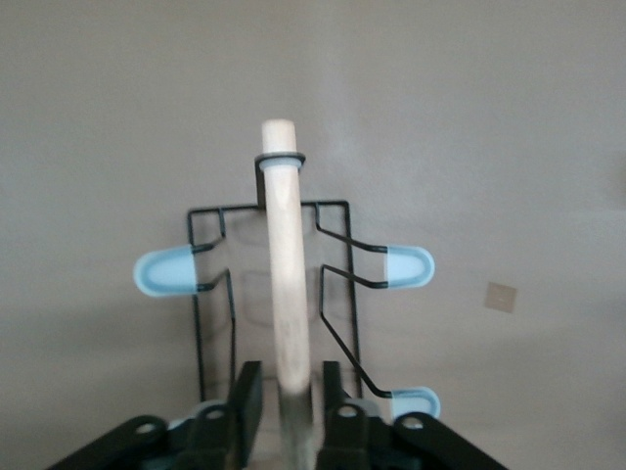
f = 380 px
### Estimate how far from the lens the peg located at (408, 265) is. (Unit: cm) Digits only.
17.7

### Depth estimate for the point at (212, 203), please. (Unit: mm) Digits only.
312

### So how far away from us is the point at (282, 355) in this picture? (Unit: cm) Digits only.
15.0

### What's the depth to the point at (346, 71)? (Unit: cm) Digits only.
32.8

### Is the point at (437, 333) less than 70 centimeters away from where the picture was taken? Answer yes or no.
yes

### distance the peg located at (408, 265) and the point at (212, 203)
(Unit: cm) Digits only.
19.1

